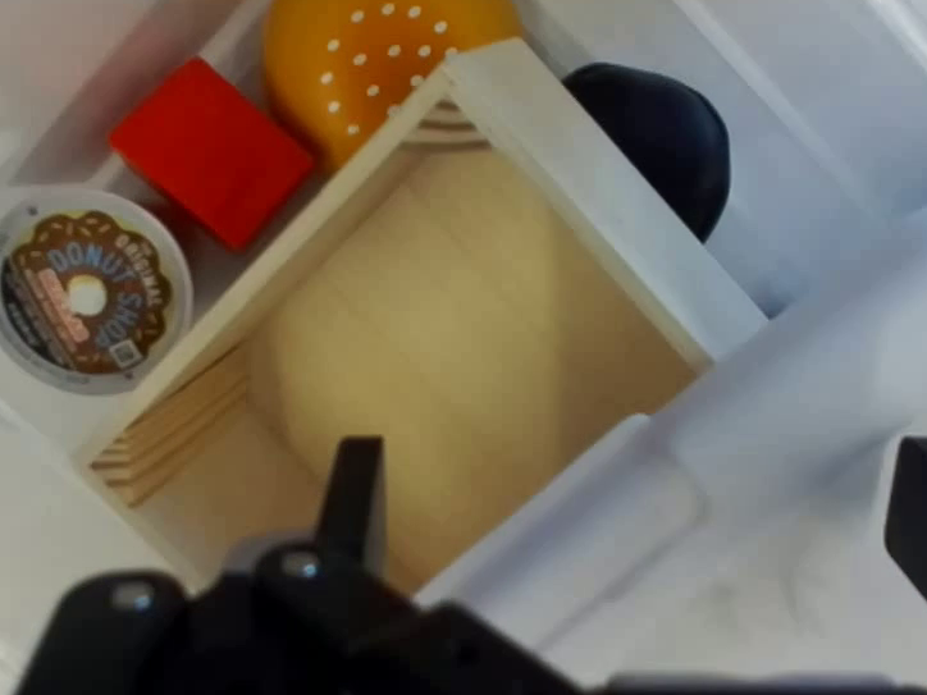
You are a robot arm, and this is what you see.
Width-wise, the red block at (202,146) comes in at 3.9 centimeters.
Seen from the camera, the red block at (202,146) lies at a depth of 22.3 centimeters.
